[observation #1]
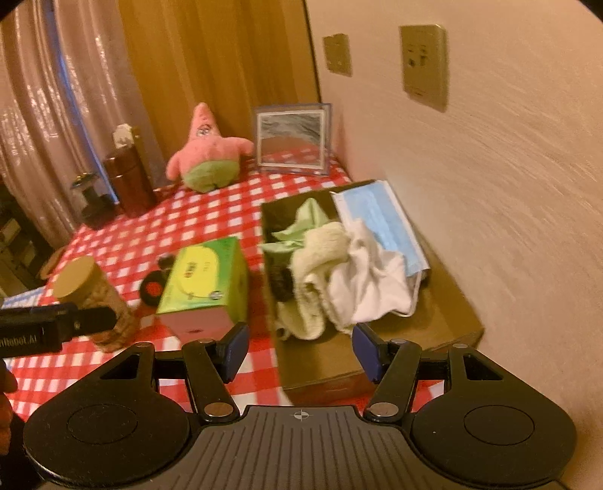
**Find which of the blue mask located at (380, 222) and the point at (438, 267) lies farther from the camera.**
Seen from the camera, of the blue mask located at (380, 222) and the point at (438, 267) the further one is the blue mask located at (380, 222).

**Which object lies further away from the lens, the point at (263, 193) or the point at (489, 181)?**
Between the point at (263, 193) and the point at (489, 181), the one lying at greater depth is the point at (263, 193).

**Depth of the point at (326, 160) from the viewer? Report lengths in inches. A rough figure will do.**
The point at (326, 160) lies at roughly 24 inches from the camera.

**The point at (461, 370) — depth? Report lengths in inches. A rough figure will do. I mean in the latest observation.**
In camera coordinates, the point at (461, 370) has a depth of 3 inches.

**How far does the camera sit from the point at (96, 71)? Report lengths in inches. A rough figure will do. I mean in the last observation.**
The distance from the camera to the point at (96, 71) is 40 inches.

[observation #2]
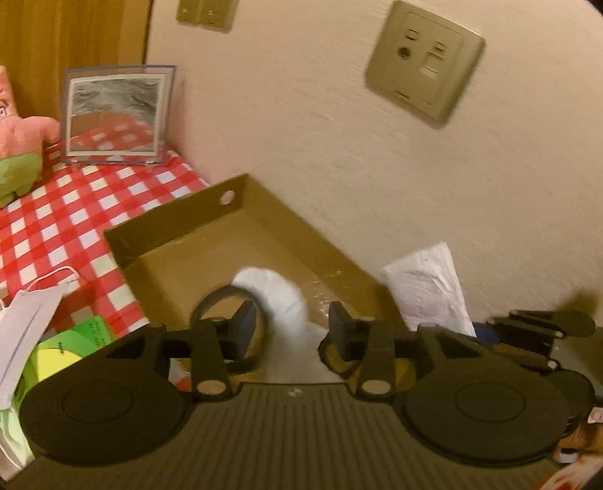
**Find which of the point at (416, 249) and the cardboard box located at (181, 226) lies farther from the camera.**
As for the point at (416, 249) and the cardboard box located at (181, 226), the farther away is the cardboard box located at (181, 226).

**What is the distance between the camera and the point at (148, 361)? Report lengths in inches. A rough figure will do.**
The point at (148, 361) lies at roughly 3 inches from the camera.

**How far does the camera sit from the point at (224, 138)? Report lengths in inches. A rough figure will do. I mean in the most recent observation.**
The photo places the point at (224, 138) at a depth of 15 inches.

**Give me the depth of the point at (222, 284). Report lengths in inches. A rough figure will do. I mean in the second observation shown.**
The photo places the point at (222, 284) at a depth of 13 inches.

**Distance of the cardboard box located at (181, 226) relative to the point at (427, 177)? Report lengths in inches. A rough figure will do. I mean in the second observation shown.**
Going straight from the point at (427, 177) to the cardboard box located at (181, 226) covers 11 inches.

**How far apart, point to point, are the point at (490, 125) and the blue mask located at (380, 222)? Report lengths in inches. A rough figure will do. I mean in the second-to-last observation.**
The straight-line distance between the point at (490, 125) and the blue mask located at (380, 222) is 9 inches.

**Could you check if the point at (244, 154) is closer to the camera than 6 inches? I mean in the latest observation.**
No

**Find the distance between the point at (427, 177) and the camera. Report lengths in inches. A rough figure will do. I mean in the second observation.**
The camera depth at the point at (427, 177) is 9 inches.

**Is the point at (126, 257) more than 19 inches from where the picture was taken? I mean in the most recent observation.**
No

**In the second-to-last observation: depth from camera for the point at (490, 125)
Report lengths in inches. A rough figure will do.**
In camera coordinates, the point at (490, 125) has a depth of 7 inches.

